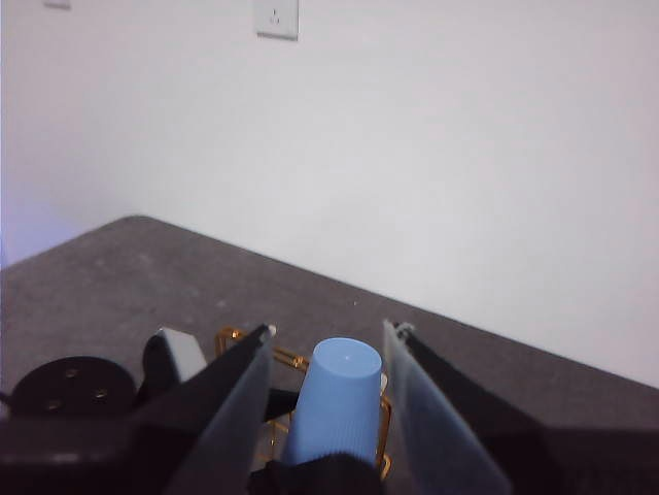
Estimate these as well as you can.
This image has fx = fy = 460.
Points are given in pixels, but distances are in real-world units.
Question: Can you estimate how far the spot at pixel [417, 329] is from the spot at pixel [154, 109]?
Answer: Approximately 69.2 centimeters.

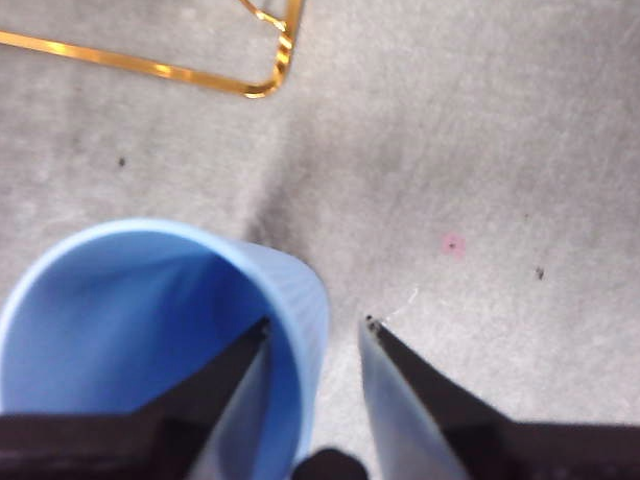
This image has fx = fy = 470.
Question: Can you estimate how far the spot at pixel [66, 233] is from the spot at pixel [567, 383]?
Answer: Approximately 24.0 centimeters.

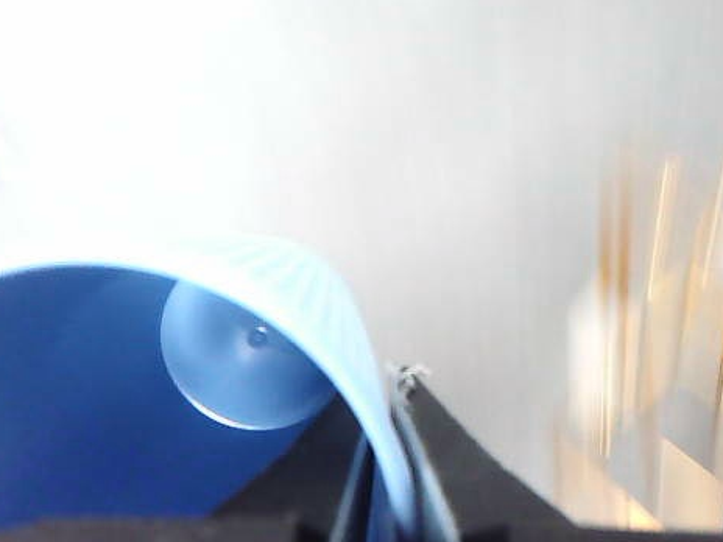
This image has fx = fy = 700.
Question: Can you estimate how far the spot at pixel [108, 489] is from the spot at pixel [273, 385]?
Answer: Approximately 5.3 centimeters.

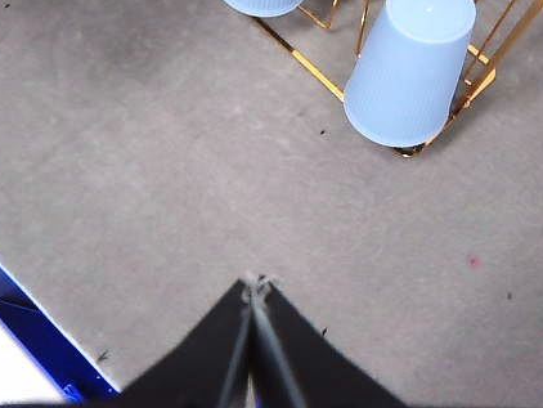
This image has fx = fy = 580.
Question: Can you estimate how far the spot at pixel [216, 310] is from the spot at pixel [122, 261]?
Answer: Approximately 34.8 centimeters.

